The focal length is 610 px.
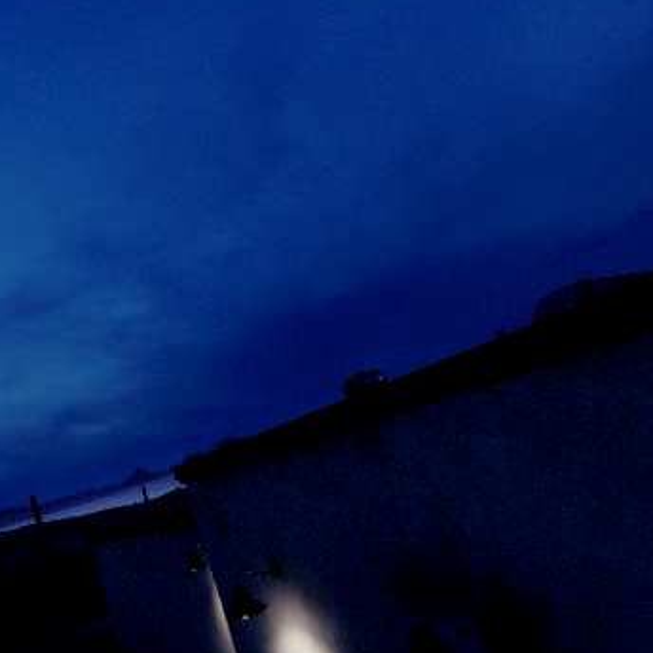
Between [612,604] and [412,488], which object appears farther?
[412,488]

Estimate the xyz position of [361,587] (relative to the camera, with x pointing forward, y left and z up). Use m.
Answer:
(5.24, -0.33, -2.40)

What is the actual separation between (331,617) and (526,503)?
273cm

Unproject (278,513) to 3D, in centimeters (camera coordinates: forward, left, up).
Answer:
(614, 51, -200)

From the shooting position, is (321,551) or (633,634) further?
(321,551)

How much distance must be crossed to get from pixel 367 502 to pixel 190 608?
876cm

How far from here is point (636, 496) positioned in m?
3.41

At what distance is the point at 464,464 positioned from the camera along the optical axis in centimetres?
429

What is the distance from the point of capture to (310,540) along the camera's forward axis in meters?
5.76

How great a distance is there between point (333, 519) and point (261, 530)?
4.40ft

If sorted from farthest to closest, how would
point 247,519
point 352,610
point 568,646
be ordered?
point 247,519, point 352,610, point 568,646

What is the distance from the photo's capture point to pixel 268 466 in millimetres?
6172

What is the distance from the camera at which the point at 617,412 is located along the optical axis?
11.4ft

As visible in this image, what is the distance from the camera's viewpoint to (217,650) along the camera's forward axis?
1120 centimetres

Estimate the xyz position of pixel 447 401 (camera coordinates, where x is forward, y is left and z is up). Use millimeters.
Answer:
(4364, -854, -570)

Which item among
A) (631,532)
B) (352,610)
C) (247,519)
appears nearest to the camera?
(631,532)

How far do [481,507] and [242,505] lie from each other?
3316mm

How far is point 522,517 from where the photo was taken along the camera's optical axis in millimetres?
3959

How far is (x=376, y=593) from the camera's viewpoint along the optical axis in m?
5.10

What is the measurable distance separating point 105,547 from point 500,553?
14.4 meters

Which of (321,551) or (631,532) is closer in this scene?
(631,532)

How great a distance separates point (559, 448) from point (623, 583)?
87 centimetres

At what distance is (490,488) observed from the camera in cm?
413
